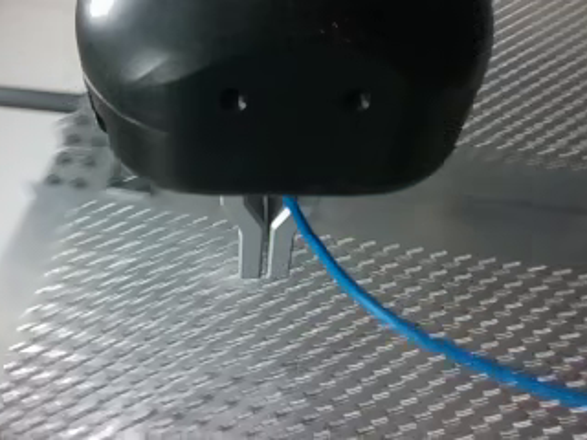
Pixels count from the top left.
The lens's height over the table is 437 mm.
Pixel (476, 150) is 0 mm above the table.
